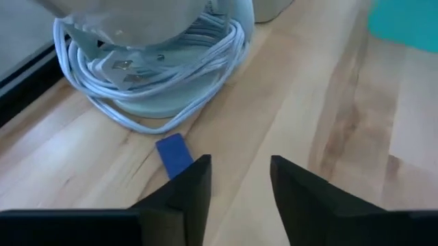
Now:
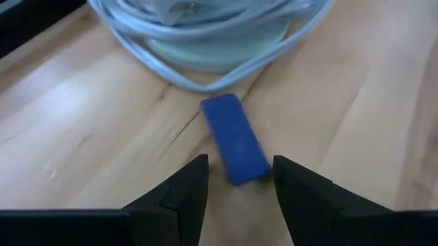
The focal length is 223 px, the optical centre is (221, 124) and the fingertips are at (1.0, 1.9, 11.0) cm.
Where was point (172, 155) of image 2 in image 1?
[134, 184]
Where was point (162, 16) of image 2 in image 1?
[118, 86]
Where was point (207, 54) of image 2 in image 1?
[156, 105]
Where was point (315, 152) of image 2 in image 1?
[241, 168]
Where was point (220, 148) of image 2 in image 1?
[168, 176]
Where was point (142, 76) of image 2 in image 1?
[111, 126]
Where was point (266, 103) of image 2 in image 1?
[205, 135]
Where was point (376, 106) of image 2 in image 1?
[286, 128]
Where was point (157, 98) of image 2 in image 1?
[122, 141]
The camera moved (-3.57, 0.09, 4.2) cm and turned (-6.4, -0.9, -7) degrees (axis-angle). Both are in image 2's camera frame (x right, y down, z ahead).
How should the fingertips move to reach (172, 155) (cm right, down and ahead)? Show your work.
Same point in image 1: (134, 184)
Lens distortion: small
Corrected for the turn = (134, 184) rotated by (6.4, 0.9, 7) degrees = (135, 147)
Shift in x = 135 - 172 = -37 px
Pixels from centre = 135 - 221 = -86 px
Depth = (focal length · move right - pixels from centre · move ahead) / shift = (223 · (-3.57) - (-86) · 4.2) / (-37) = (-796.11 - (-361.2)) / (-37) = -434.91 / (-37) = 11.8 cm
Right of the camera = (x - centre x) · depth / focal length = (172 - 221) · 11.8 / 223 = -2.6 cm
Down from the camera = (y - centre y) · depth / focal length = (155 - 124) · 11.8 / 223 = 1.6 cm
Offset = (right, down, depth) - fingertips = (-2.6, 1.6, 11.8) - (1.0, 1.9, 11.0) = (-3.6, -0.3, 0.8) cm
Between the fingers? maybe
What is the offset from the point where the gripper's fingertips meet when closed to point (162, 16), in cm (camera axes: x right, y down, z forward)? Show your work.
Same point in image 1: (118, 86)
Lens distortion: small
Corrected for the turn = (118, 86) rotated by (6.4, 0.9, 7) degrees = (126, 48)
Shift in x = 126 - 162 = -36 px
Pixels from centre = 126 - 221 = -95 px
Depth = (focal length · move right - pixels from centre · move ahead) / shift = (223 · (-3.57) - (-95) · 4.2) / (-36) = (-796.11 - (-399)) / (-36) = -397.11 / (-36) = 11.0 cm
Right of the camera = (x - centre x) · depth / focal length = (162 - 221) · 11.0 / 223 = -2.9 cm
Down from the camera = (y - centre y) · depth / focal length = (16 - 124) · 11.0 / 223 = -5.3 cm
Offset = (right, down, depth) - fingertips = (-2.9, -5.3, 11.0) - (1.0, 1.9, 11.0) = (-3.9, -7.2, 0.0) cm
Between the fingers? no
